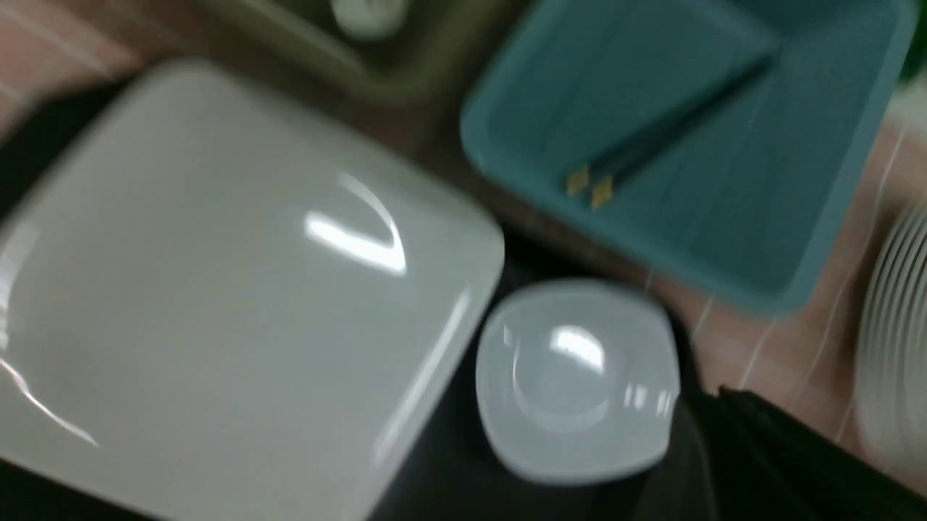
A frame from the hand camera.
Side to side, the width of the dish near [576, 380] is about 4.8 inches.
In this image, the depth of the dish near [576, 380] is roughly 15.1 inches.
